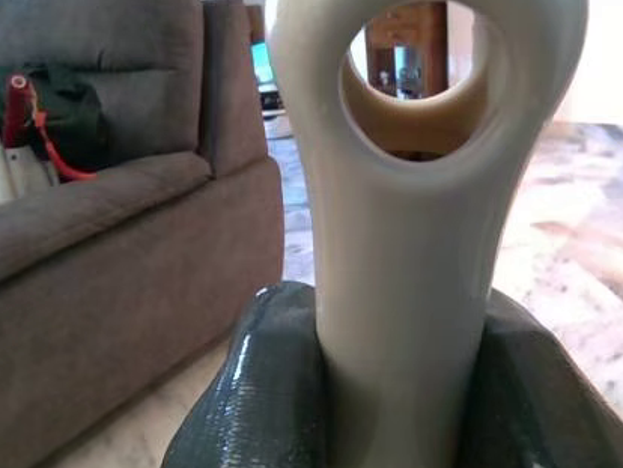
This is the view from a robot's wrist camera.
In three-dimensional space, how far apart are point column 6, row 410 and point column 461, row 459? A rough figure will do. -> Looks like 107 centimeters.
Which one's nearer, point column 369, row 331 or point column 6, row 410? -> Point column 369, row 331, it seems.
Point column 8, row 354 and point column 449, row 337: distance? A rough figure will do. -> approx 105 centimeters
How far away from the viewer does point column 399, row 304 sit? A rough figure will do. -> 7 centimeters.
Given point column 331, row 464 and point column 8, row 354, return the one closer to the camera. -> Point column 331, row 464 is nearer.
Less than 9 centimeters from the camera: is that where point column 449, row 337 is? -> yes
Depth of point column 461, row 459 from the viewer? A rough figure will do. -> 9 centimeters.
